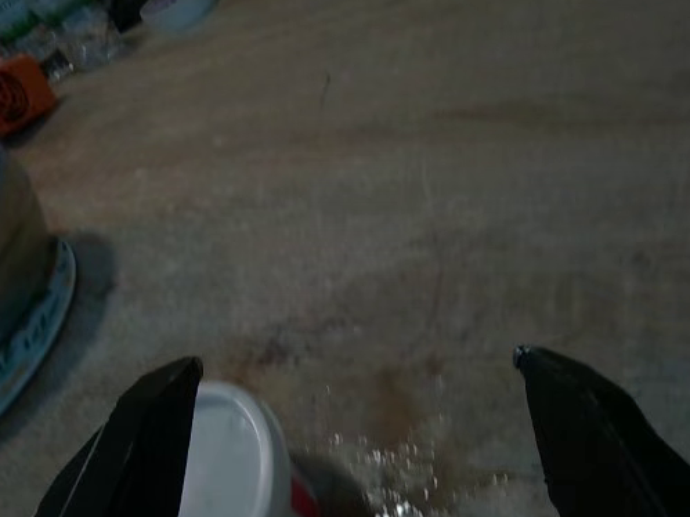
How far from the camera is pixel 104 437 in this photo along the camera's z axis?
3.05 inches

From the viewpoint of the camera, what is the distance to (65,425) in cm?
25.0

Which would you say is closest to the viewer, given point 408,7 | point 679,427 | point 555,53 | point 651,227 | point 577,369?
point 577,369

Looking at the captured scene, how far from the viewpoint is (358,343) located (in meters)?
0.216

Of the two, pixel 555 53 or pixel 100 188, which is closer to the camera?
pixel 555 53

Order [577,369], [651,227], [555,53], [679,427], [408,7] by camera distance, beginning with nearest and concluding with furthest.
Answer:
[577,369] < [679,427] < [651,227] < [555,53] < [408,7]

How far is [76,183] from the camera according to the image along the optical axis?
0.416 m

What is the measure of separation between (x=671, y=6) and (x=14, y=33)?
23.57 inches

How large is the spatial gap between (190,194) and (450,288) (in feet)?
0.620

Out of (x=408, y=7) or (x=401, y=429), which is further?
(x=408, y=7)

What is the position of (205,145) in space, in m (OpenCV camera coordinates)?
(-0.094, -0.076, 0.369)

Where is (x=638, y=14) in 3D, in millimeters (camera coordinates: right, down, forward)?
(143, -119, 278)

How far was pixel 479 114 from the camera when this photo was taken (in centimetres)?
27.7

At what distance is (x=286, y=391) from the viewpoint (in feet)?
0.700

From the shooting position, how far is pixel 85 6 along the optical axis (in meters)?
0.552

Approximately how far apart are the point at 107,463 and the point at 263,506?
0.077 meters

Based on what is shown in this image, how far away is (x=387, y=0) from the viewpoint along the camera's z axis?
0.400m

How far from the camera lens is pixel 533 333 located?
191 millimetres

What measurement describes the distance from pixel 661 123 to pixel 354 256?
0.134 metres

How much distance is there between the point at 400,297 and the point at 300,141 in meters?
0.141

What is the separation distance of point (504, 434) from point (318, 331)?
8.4 centimetres

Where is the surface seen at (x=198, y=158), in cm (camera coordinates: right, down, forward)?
(-9.7, -6.6, 36.2)
